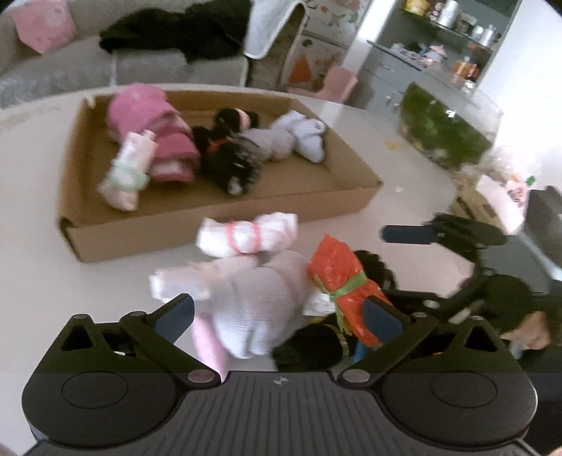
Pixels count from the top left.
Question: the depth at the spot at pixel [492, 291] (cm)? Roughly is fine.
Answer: 14

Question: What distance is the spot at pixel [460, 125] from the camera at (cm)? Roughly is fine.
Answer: 51

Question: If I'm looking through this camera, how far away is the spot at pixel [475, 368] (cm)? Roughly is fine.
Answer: 5

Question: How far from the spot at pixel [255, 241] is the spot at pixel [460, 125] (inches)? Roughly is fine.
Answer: 26

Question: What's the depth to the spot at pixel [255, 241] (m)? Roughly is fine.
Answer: 0.18

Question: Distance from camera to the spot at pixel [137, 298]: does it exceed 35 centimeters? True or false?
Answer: False.

